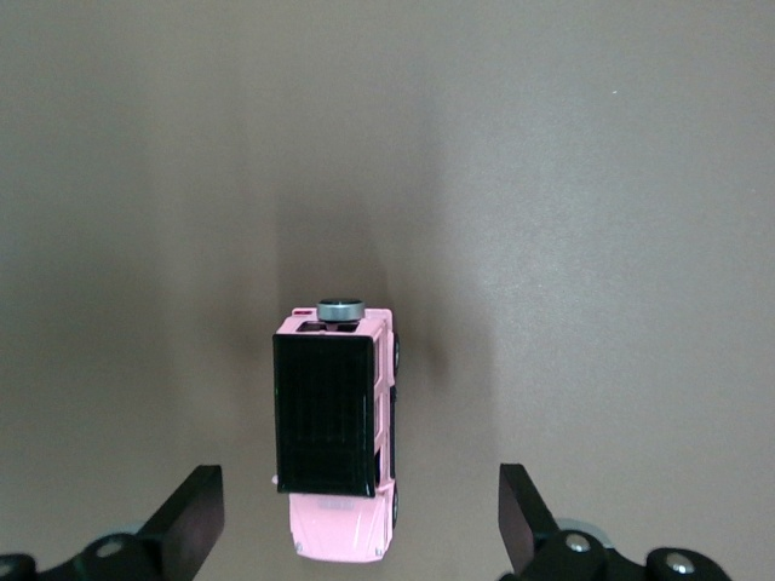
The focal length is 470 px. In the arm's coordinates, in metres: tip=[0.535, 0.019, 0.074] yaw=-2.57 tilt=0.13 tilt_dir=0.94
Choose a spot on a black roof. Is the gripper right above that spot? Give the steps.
Black roof: at (325, 410)
Going straight down, the gripper lands at: (374, 437)
Error right in the image ≈ -0.020 m
Error up in the image ≈ 0.012 m
Image right, in the arm's axes = (cos(yaw), sin(yaw)) = (cos(-2.57), sin(-2.57)) = (-0.841, -0.541)
Image up, in the arm's axes = (-sin(yaw), cos(yaw)) = (0.541, -0.841)
Move = error right × image right + error up × image up = -0.020 × (-0.841, -0.541) + 0.012 × (0.541, -0.841) = (0.023, 0.001) m
New position = tip + move = (0.535, 0.019) + (0.023, 0.001) = (0.558, 0.020) m
Length of the move = √(0.023² + 0.001²) = 0.023 m
Lined up (within 0.02 m)? 0.023 ≥ 0.02, so no
